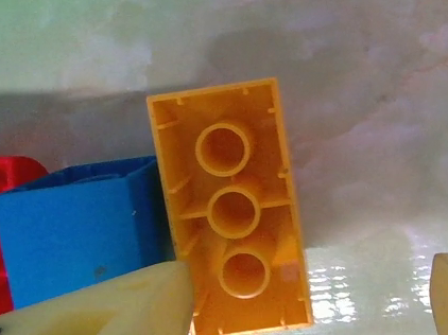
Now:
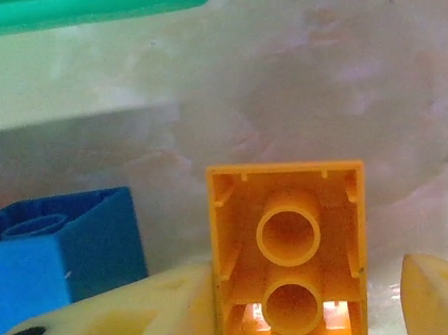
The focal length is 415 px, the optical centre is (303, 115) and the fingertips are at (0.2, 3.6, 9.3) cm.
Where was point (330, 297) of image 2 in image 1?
[267, 204]
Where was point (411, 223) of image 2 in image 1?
[352, 154]
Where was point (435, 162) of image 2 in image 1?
[372, 101]
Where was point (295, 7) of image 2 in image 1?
out of view
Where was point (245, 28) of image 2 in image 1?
out of view
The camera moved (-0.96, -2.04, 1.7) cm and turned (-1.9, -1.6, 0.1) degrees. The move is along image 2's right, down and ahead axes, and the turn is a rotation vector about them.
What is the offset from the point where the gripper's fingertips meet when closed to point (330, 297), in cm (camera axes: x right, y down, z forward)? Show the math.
In image 1: (267, 204)
Lens distortion: small
With the camera's turn undone = (267, 204) rotated by (1.9, 1.6, -0.1) degrees = (279, 190)
Parallax in y = 190 - 297 = -107 px
Pixels from centre = 190 - 115 = 75 px
Depth = (focal length * move down - pixels from centre * move ahead) / parallax = (415 * (-2.04) - 75 * 1.7) / (-107) = (-846.6 - 127.5) / (-107) = -974.1 / (-107) = 9.1 cm
Right of the camera = (x - centre x) * depth / focal length = (330 - 303) * 9.1 / 415 = 0.6 cm
Down from the camera = (y - centre y) * depth / focal length = (297 - 115) * 9.1 / 415 = 4.0 cm
Offset = (right, down, depth) - fingertips = (0.6, 4.0, 9.1) - (0.2, 3.6, 9.3) = (0.4, 0.4, -0.2) cm
Would closing now pinch that exact spot? yes
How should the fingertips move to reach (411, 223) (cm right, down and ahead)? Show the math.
In image 1: (352, 154)
Lens distortion: small
With the camera's turn undone = (352, 154) rotated by (1.9, 1.6, -0.1) degrees = (364, 140)
Parallax in y = 140 - 223 = -83 px
Pixels from centre = 140 - 115 = 25 px
Depth = (focal length * move down - pixels from centre * move ahead) / parallax = (415 * (-2.04) - 25 * 1.7) / (-83) = (-846.6 - 42.5) / (-83) = -889.1 / (-83) = 10.7 cm
Right of the camera = (x - centre x) * depth / focal length = (411 - 303) * 10.7 / 415 = 2.8 cm
Down from the camera = (y - centre y) * depth / focal length = (223 - 115) * 10.7 / 415 = 2.8 cm
Offset = (right, down, depth) - fingertips = (2.8, 2.8, 10.7) - (0.2, 3.6, 9.3) = (2.6, -0.8, 1.4) cm
Would closing now pinch that exact spot? no
